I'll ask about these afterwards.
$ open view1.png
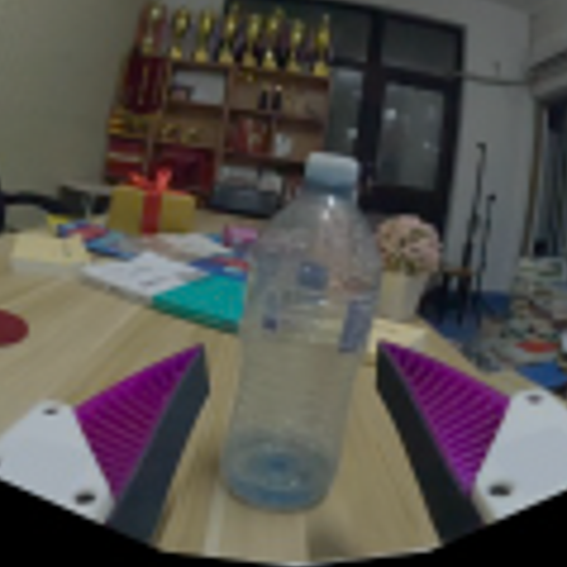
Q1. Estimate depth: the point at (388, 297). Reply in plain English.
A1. About 0.67 meters.

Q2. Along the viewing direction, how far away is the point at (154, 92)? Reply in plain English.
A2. About 3.12 meters.

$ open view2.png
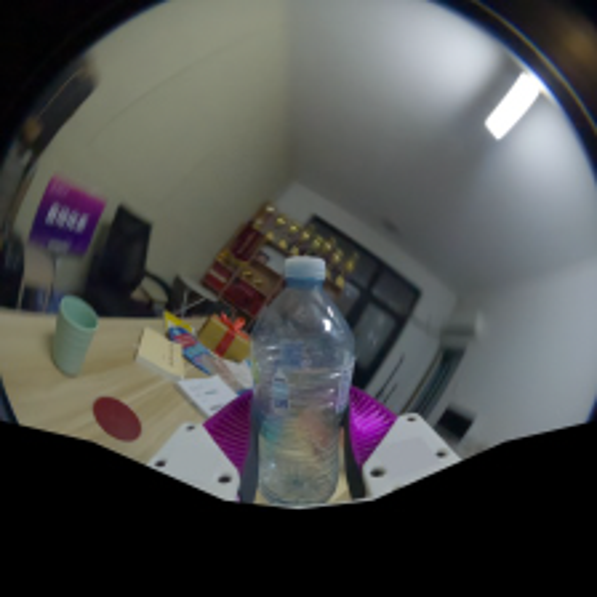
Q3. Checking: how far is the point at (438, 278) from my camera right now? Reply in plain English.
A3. Approximately 3.73 meters.

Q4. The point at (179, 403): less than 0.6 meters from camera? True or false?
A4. True.

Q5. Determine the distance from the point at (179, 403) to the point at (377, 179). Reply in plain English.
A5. About 3.03 meters.

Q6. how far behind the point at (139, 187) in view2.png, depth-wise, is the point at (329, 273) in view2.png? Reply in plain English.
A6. 2.14 meters more distance.

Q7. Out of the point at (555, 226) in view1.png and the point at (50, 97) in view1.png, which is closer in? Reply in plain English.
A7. Closer: the point at (50, 97) in view1.png

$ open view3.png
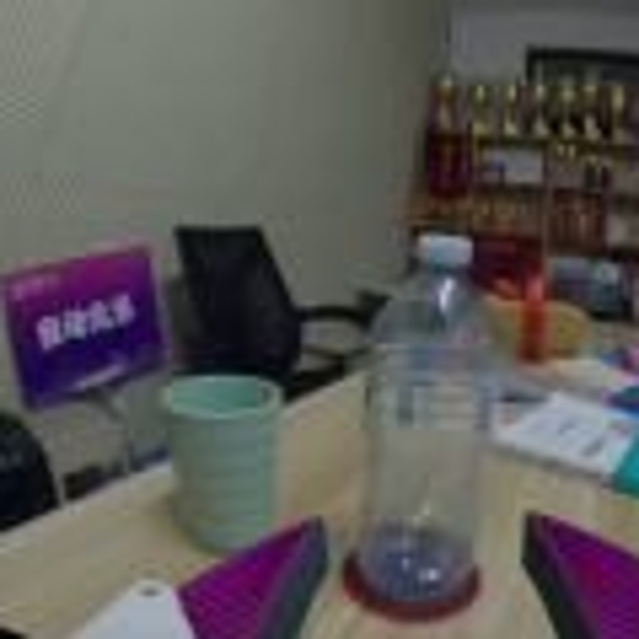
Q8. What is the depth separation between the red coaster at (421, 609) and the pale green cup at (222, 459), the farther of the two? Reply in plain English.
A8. By about 0.04 meters.

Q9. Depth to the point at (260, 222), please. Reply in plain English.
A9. About 2.17 meters from the camera.

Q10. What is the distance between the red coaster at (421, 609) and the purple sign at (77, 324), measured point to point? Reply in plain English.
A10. 1.51 meters or so.

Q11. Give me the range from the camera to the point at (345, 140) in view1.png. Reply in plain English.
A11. I'd say 3.54 meters.

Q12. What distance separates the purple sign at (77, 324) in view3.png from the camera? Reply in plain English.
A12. The purple sign at (77, 324) in view3.png sits about 1.44 meters away.

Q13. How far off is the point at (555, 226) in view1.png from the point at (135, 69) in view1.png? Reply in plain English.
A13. About 4.12 meters, straight-line.

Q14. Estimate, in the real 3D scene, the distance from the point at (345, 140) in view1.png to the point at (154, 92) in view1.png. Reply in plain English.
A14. Somewhere around 1.74 meters.

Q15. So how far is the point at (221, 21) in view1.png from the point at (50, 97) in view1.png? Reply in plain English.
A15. Approximately 1.67 meters.

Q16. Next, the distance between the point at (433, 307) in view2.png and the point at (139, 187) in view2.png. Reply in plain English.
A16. It comes to 4.51 meters.

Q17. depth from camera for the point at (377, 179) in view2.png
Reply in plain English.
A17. It's 2.58 meters away.

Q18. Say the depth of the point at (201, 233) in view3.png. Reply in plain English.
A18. 1.62 meters or so.

